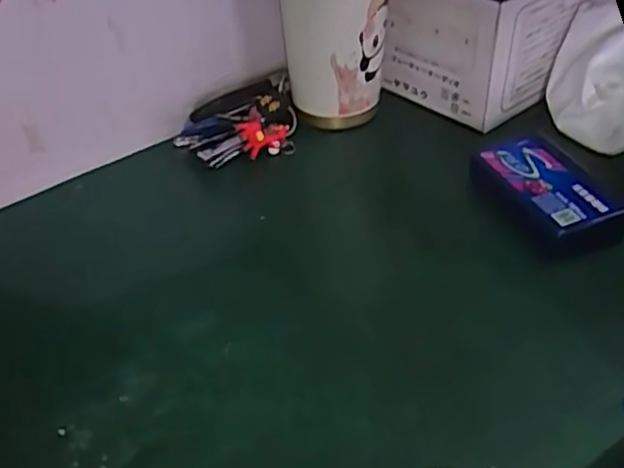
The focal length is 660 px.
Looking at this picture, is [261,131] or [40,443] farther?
[261,131]

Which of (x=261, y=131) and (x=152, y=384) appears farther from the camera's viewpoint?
(x=261, y=131)

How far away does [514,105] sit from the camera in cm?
49.5

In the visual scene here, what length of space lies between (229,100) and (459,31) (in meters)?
0.167

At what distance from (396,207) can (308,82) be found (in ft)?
0.382

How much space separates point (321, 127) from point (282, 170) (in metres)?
0.046

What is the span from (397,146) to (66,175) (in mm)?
249

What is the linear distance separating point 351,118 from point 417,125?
6.1cm

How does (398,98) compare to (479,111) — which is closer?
(479,111)

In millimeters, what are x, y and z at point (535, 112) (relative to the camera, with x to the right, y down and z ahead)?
(167, -90, 504)

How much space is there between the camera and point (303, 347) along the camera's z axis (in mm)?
334

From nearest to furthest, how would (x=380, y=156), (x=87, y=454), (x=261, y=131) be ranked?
(x=87, y=454) < (x=261, y=131) < (x=380, y=156)

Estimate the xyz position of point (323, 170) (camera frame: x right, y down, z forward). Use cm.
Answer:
(0.9, -4.7, 48.8)

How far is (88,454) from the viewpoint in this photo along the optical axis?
293 millimetres

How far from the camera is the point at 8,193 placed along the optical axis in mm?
431

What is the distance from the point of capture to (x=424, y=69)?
50.1cm

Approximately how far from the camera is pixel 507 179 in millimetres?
408

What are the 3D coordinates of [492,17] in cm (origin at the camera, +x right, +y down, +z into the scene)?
(11.6, -14.0, 43.7)

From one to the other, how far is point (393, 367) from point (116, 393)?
0.450 feet

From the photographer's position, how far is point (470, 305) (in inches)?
14.27

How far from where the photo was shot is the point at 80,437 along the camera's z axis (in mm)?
300

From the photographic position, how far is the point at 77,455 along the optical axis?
0.293 m

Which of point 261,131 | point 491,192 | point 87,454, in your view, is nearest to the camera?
point 87,454
